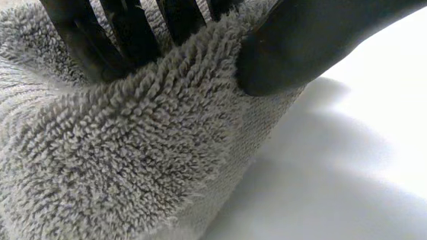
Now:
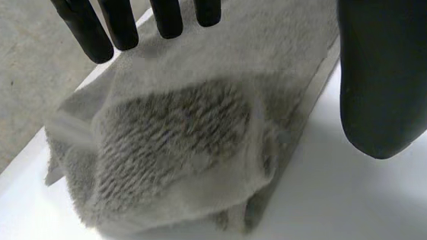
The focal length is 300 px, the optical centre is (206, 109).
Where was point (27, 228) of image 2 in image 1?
out of view
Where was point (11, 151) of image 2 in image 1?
out of view
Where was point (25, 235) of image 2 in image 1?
out of view
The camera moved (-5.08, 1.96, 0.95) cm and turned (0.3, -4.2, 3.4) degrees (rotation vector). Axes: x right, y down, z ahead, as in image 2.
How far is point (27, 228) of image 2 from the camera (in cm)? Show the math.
Match in image 1: out of view, so can't triangulate
Estimated depth ≈ 38.9 cm
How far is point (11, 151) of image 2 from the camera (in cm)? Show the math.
Match in image 1: out of view, so can't triangulate
Estimated depth ≈ 61.0 cm
